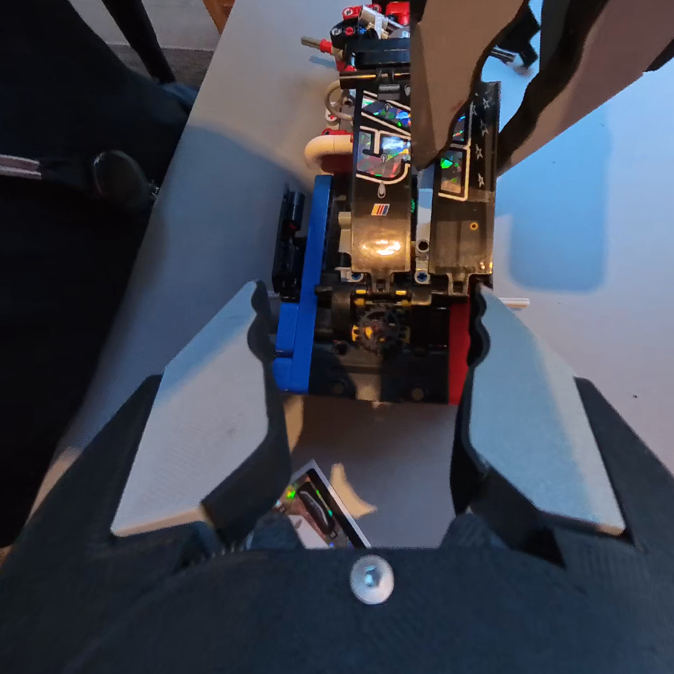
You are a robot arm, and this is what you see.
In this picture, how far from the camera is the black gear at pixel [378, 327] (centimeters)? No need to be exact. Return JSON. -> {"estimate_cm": 15}
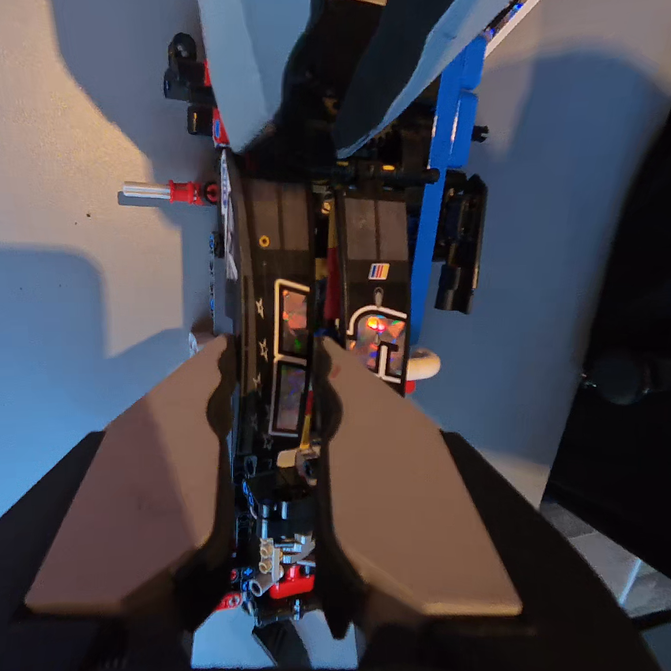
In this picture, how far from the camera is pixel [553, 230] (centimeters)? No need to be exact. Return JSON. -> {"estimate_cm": 27}
